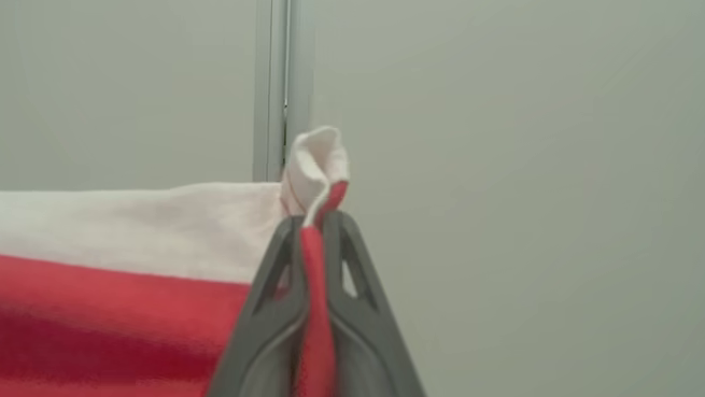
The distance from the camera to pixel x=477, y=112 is 63.4 cm.
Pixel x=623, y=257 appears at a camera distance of 62.3 cm.
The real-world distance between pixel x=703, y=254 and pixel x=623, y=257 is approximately 8.3 cm.
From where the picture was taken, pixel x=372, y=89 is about 64.5 cm away.
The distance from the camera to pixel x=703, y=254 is 61.4 cm.
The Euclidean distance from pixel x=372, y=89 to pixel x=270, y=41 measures 14.5 cm.
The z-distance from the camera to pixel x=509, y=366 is 64.0 cm.
